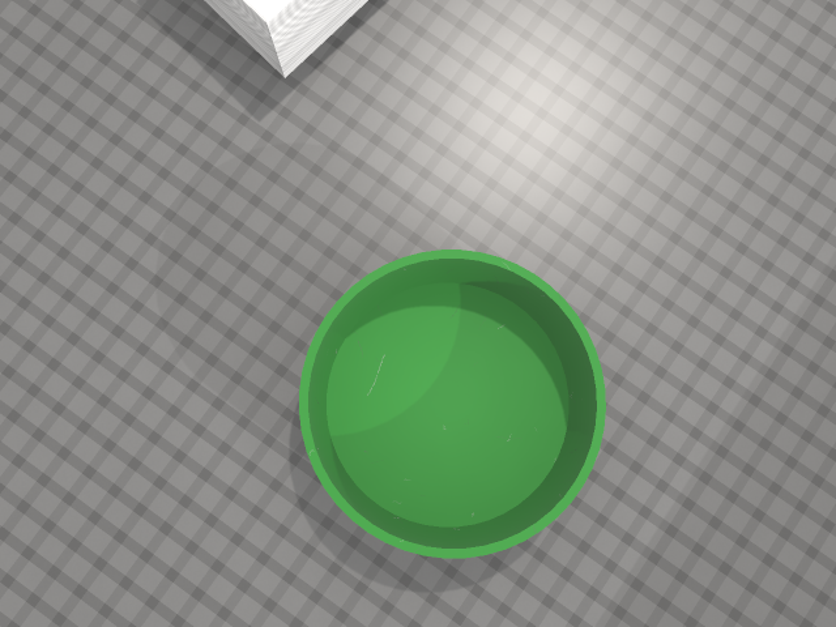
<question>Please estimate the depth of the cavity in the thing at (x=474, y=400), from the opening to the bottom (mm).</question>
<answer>28</answer>
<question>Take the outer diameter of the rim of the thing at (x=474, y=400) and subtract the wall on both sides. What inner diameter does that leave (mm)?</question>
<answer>95</answer>
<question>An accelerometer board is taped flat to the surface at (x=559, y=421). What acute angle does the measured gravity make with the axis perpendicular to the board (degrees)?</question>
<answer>1</answer>
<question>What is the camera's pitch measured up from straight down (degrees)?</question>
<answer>8</answer>
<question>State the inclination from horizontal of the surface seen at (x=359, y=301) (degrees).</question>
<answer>83</answer>
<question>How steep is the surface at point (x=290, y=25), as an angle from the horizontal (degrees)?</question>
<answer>90</answer>
